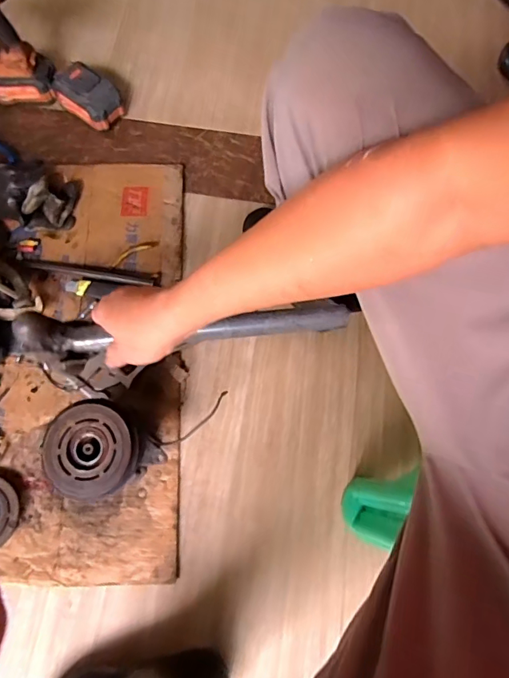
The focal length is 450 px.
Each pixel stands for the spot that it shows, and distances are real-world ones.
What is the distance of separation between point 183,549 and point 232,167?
66.2cm

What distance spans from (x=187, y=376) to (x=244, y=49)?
757 mm

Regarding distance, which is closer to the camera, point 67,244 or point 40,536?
point 40,536

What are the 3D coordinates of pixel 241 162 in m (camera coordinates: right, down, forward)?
(-0.026, -0.346, 0.851)

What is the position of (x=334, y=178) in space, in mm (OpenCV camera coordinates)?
(53, -107, 294)

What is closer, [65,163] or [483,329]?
[483,329]

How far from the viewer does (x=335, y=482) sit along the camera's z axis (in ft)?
2.393

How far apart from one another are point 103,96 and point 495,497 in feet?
2.769

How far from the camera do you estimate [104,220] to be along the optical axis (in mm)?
788

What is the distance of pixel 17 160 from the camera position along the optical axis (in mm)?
791

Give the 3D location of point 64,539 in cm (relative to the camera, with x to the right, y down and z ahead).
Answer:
(-27.9, 28.9, 66.8)

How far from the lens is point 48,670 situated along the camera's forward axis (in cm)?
63.7

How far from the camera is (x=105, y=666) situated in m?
0.610

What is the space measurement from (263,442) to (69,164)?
2.059 ft

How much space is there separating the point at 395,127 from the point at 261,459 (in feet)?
1.764

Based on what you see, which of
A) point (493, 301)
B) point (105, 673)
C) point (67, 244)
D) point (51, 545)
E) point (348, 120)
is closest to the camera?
point (348, 120)

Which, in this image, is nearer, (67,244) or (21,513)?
(21,513)

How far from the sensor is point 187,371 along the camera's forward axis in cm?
73.9

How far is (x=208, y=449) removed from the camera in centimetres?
71.2

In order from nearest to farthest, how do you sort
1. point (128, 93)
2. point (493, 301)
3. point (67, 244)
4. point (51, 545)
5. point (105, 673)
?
point (493, 301), point (105, 673), point (51, 545), point (67, 244), point (128, 93)

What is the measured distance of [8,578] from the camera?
64.5 centimetres

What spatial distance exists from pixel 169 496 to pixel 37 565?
0.203 m

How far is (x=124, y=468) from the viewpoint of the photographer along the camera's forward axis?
0.536 m
